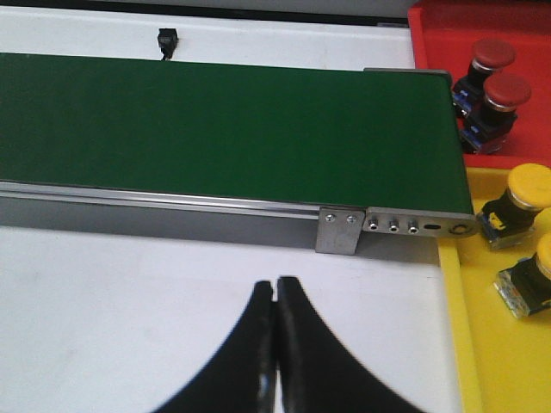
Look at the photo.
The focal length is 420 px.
- Tell me the distance from the viewpoint to the spot at (176, 137).
- About 34.7 cm
- Tell me the distance from the viewpoint to the spot at (243, 336).
- About 8.3 cm
- Tell me the distance from the viewpoint to the spot at (144, 137).
- About 34.7 cm
- Tell me the distance from the viewpoint to the spot at (349, 253).
- About 35.6 cm
- Tell me the distance from the viewpoint to the spot at (68, 88).
- About 38.3 cm
- Tell me the distance from the viewpoint to the spot at (383, 372).
- About 30.8 cm
- Guess how far the spot at (395, 202) is from the lens.
- About 30.7 cm
- In the actual world, the spot at (349, 253) is how far from the spot at (395, 202)?
- About 7.0 cm
